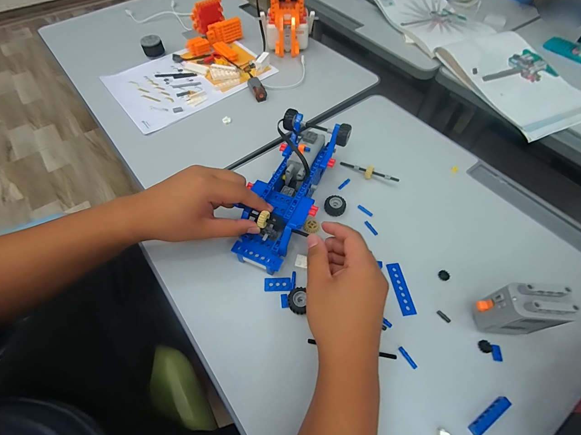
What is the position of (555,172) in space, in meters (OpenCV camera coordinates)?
(0.696, -0.119, 0.753)

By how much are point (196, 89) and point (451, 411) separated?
0.623 metres

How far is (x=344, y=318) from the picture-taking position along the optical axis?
0.825 feet

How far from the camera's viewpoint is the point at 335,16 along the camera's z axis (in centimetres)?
71.1

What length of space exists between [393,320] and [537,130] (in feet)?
1.446

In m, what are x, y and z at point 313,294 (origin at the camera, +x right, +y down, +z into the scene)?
(0.021, 0.071, 0.263)

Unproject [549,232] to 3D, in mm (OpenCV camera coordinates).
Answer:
(353, 20, 391)

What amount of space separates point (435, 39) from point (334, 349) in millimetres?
714

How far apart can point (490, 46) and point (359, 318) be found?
683 millimetres

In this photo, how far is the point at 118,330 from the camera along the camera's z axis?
1.806 ft

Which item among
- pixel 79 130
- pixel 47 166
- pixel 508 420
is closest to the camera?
pixel 508 420

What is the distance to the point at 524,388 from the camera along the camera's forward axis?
292 millimetres

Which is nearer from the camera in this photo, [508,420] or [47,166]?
[508,420]

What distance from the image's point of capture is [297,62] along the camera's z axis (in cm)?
60.3

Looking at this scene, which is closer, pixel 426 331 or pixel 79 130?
pixel 426 331

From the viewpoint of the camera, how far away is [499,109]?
522 mm

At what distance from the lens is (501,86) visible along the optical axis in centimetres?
55.4

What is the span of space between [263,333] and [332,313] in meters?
0.111

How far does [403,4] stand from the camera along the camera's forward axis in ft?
2.358

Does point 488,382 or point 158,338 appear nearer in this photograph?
point 488,382

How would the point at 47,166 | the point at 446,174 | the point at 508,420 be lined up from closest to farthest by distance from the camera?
1. the point at 508,420
2. the point at 446,174
3. the point at 47,166

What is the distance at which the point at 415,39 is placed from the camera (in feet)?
2.153

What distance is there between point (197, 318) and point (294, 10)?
0.591 meters
